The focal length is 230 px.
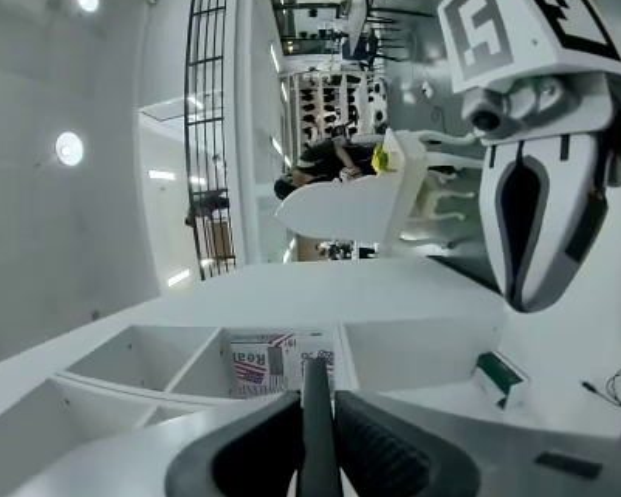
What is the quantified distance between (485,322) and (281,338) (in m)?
0.596

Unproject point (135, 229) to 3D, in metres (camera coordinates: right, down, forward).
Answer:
(-3.754, -0.481, 4.405)

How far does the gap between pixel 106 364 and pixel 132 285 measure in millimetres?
4963

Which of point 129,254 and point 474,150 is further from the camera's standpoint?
point 129,254

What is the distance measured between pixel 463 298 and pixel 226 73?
528.3 centimetres

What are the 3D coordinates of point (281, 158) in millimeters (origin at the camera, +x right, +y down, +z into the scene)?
(-706, -2171, 5501)

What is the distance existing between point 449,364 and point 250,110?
195.83 inches

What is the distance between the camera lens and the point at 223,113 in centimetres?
418.2

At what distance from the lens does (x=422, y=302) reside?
1.290 metres

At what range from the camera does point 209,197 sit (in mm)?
4912

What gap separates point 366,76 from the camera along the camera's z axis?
4258 millimetres

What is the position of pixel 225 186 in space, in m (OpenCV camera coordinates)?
(-1.788, -1.329, 4.773)

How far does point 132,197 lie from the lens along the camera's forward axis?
14.164 feet

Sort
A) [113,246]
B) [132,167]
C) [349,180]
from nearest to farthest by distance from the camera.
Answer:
[349,180] → [113,246] → [132,167]

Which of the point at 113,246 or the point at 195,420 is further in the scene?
the point at 113,246

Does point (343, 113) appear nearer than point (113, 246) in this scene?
No

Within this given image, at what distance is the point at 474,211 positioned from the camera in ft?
5.785

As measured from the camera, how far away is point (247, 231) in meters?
4.689

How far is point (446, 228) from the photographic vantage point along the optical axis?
225.1 cm

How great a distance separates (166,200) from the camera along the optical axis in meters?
4.998

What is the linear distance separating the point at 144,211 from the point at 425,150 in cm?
549.6

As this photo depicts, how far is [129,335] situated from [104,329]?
2.932 feet

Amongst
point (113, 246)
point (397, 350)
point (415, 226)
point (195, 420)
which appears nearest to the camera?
point (195, 420)
